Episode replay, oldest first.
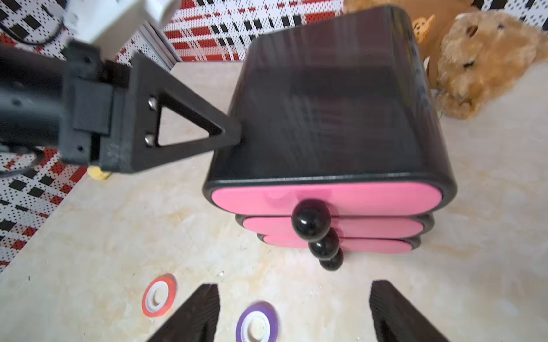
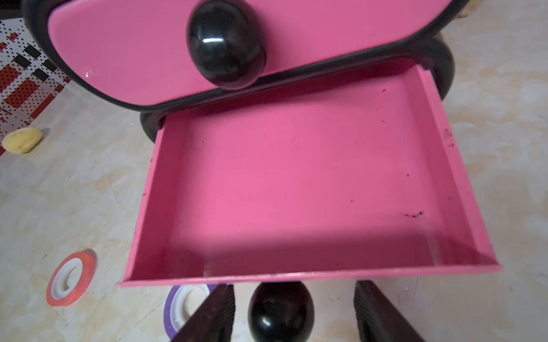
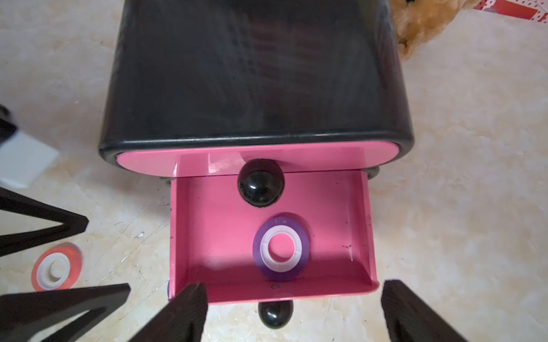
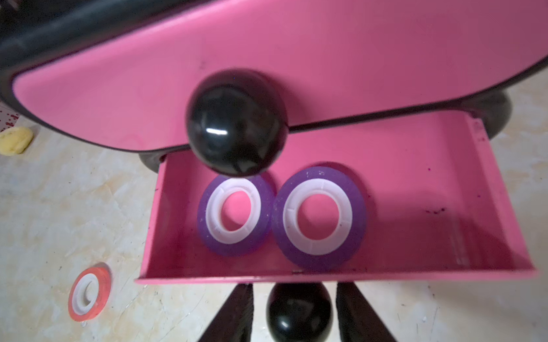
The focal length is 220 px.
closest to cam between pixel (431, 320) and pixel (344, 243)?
Pixel (344, 243).
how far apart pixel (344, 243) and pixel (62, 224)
41 centimeters.
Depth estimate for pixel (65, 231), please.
33 centimeters.
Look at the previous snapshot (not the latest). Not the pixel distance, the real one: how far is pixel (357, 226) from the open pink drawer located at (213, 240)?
14 centimeters.
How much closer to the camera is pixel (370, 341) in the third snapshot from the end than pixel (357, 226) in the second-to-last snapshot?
13 centimeters.
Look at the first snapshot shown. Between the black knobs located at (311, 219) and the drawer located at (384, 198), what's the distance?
5 centimeters.
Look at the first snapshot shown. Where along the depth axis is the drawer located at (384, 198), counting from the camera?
15 centimeters.
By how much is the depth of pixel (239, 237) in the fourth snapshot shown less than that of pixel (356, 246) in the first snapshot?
12 centimeters.
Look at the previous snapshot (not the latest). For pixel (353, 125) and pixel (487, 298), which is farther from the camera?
Pixel (487, 298).
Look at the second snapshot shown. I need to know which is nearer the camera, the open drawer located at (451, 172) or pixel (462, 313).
The open drawer located at (451, 172).
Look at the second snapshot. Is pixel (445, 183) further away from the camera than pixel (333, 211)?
No.
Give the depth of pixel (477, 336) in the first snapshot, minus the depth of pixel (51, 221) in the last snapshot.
-14 centimeters.
